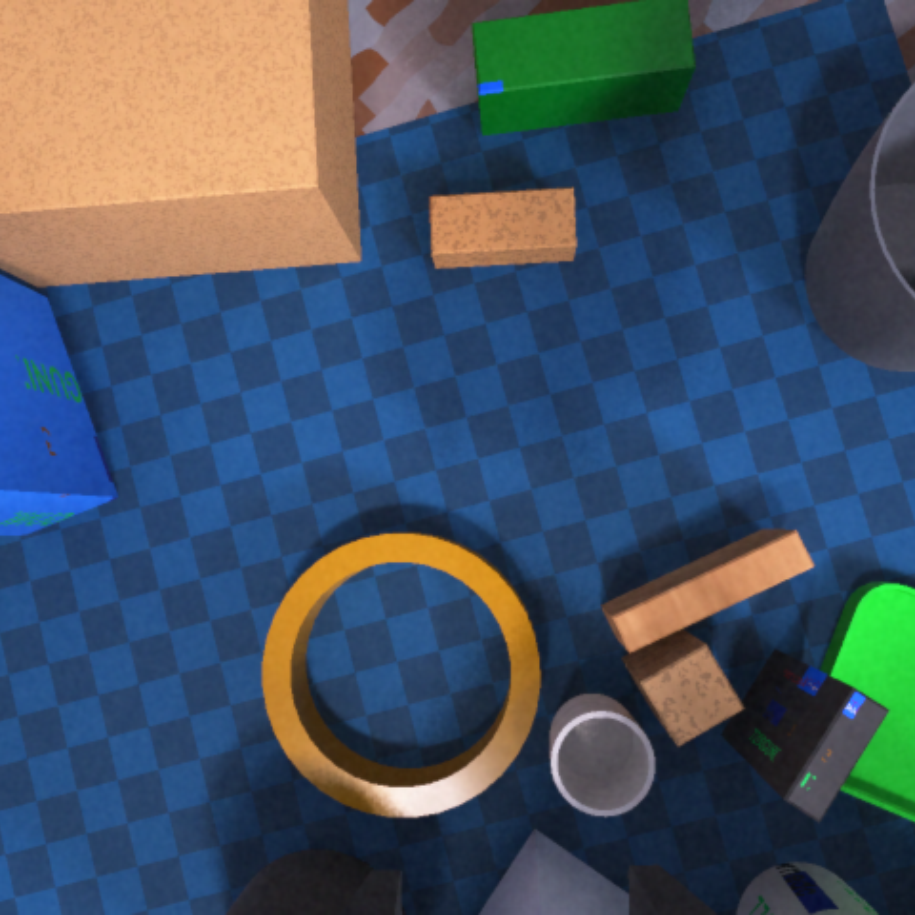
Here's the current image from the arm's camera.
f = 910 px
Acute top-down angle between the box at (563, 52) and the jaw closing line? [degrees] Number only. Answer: 5
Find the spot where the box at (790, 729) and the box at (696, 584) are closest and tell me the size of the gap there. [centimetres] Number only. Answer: 2.7
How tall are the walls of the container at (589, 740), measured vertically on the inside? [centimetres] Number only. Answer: 3.2
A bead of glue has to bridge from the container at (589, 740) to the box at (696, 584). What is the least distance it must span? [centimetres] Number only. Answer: 2.0
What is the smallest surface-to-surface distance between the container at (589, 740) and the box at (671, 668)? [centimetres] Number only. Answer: 0.7
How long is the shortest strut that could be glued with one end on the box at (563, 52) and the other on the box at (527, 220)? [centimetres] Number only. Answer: 2.9
